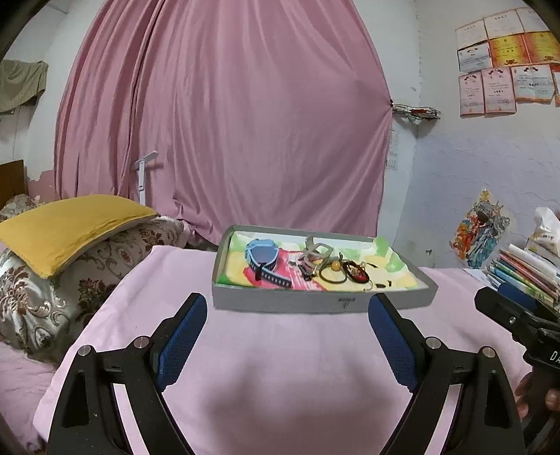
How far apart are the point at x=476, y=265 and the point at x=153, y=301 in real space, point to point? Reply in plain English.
The distance from the point at x=476, y=265 to the point at x=153, y=301 is 120.0 centimeters.
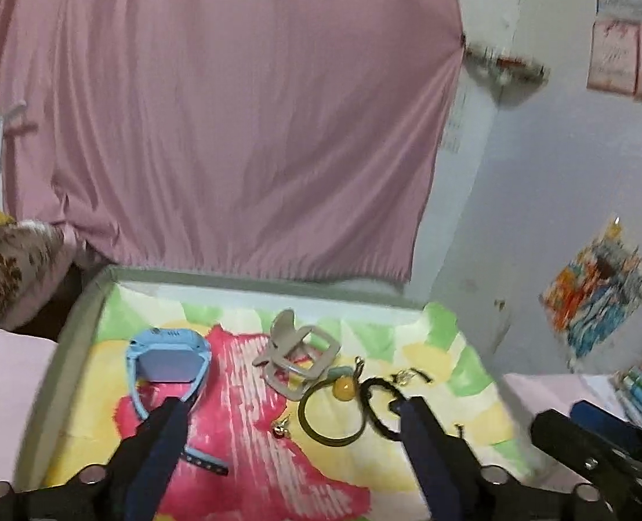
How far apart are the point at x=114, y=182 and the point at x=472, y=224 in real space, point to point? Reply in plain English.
The distance from the point at x=114, y=182 to the point at x=472, y=224 is 131.4 centimeters.
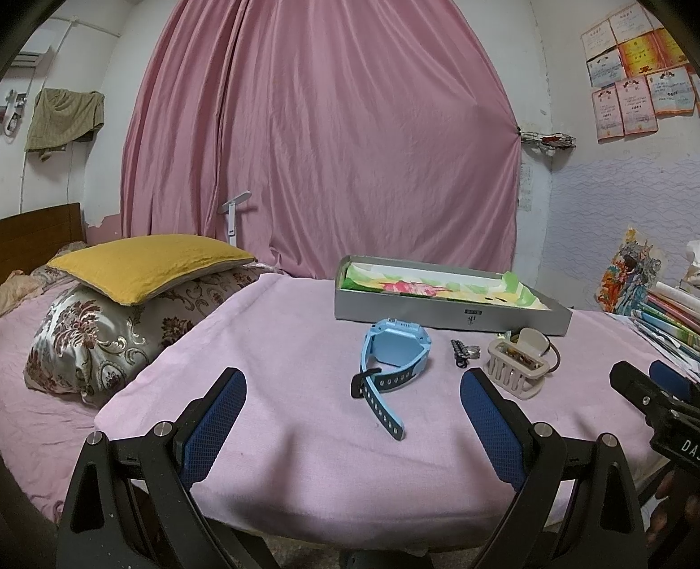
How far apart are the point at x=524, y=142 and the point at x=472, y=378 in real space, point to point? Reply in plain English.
The distance from the point at x=524, y=142 to the point at x=472, y=378 is 163.0 centimeters.
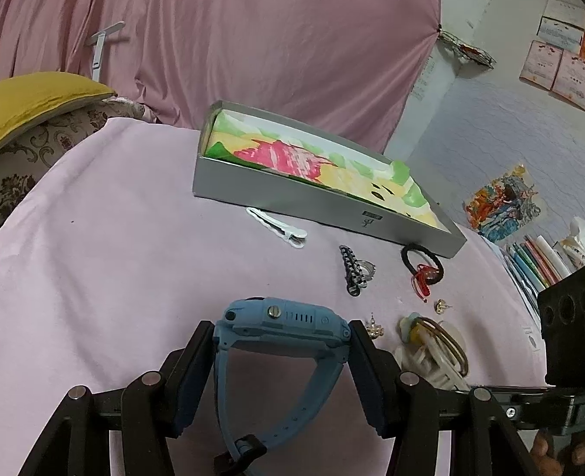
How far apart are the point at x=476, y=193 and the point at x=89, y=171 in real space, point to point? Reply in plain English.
The distance from the point at x=476, y=193 to the point at x=89, y=171 is 128.9 centimeters.
